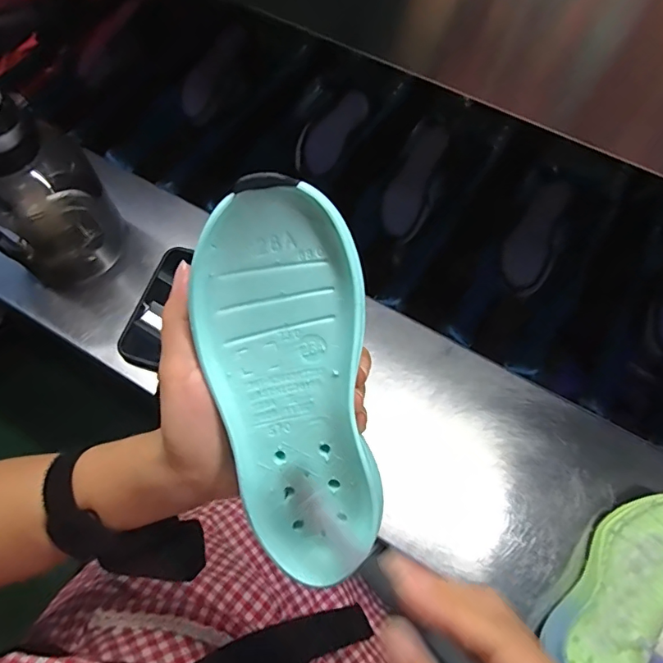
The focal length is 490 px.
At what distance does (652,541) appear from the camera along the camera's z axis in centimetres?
48.0

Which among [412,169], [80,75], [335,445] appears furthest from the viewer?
[80,75]

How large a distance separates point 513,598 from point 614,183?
0.612 m

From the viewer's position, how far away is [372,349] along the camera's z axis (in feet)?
1.880

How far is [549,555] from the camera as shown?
0.487m

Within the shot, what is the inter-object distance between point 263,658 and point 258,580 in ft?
0.256

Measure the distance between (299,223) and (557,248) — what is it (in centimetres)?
55.7

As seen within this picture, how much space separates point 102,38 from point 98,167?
1.054ft

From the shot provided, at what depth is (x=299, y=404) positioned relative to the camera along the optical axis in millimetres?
242

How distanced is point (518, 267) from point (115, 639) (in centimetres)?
60.5

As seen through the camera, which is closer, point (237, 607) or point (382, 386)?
point (237, 607)

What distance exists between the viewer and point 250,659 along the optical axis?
353 millimetres

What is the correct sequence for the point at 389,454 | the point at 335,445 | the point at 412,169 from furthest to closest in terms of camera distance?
the point at 412,169 > the point at 389,454 > the point at 335,445

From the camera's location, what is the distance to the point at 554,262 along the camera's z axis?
0.662 meters

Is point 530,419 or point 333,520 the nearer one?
point 333,520

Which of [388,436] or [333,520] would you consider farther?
[388,436]

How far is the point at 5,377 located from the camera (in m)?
1.287

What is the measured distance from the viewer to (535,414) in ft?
1.807

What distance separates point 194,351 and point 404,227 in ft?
1.712

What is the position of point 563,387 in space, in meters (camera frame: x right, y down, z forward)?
(0.300, 0.073, 0.629)

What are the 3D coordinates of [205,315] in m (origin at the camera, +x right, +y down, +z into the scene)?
(-0.059, -0.008, 0.228)

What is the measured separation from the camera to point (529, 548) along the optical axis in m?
0.492

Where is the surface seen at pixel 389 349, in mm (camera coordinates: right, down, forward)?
(68, 22, 575)
